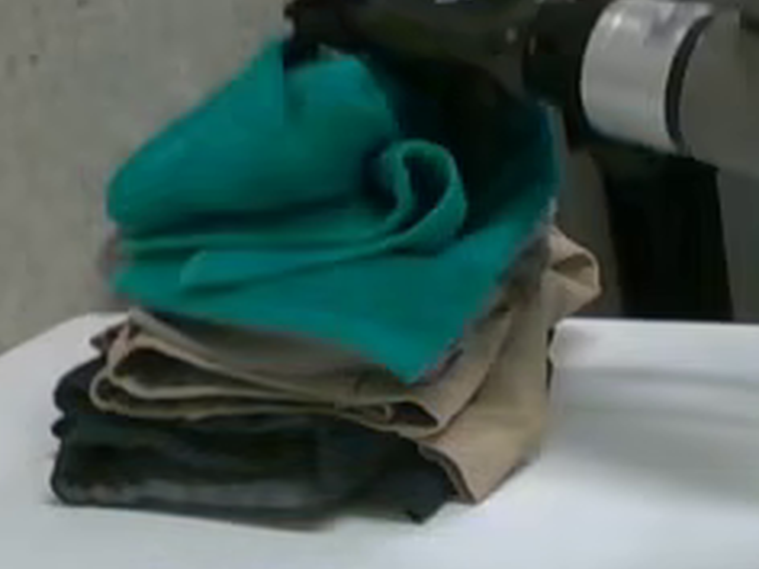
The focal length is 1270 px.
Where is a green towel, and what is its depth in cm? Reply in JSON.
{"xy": [303, 204], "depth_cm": 61.2}
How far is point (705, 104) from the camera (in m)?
0.507
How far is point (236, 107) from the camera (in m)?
0.617
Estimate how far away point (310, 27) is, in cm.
61.7
